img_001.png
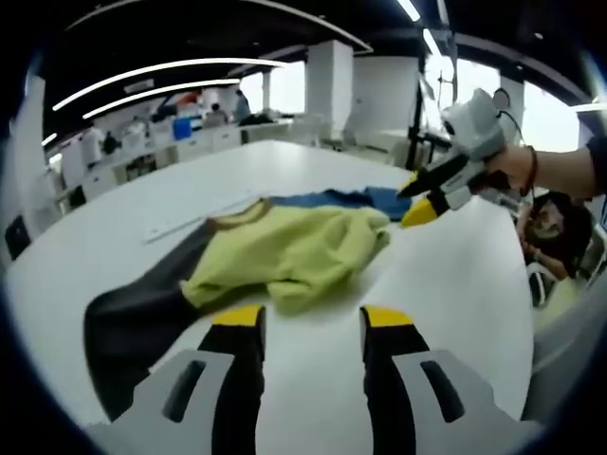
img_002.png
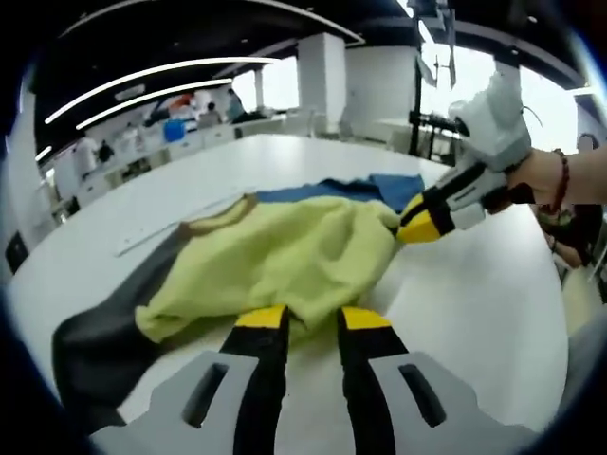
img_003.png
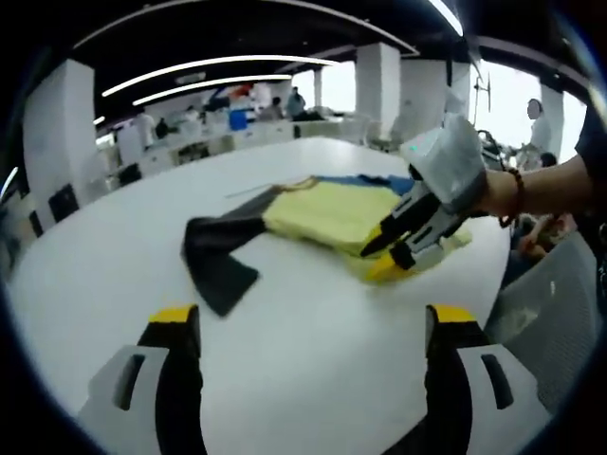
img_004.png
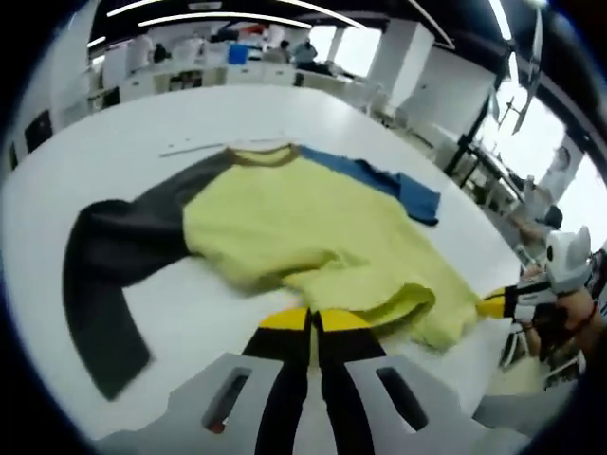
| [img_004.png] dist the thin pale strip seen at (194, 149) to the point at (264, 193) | 17.7 cm |
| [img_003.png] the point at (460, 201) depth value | 14.4 cm |
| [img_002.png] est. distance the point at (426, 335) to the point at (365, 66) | 512.2 cm |
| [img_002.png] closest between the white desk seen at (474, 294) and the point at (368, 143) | the white desk seen at (474, 294) |
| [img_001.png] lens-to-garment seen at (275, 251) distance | 20.3 cm |
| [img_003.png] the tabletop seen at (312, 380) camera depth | 14.8 cm |
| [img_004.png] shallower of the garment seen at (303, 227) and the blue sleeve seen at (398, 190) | the garment |
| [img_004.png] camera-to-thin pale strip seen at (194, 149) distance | 29.7 cm |
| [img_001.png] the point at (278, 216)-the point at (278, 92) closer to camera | the point at (278, 216) |
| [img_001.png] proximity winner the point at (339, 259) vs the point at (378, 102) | the point at (339, 259) |
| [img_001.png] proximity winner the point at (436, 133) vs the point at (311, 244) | the point at (311, 244) |
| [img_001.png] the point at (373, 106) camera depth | 399.7 cm |
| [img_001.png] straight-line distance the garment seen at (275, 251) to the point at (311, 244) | 3.8 cm |
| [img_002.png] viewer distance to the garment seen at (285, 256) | 13.8 cm |
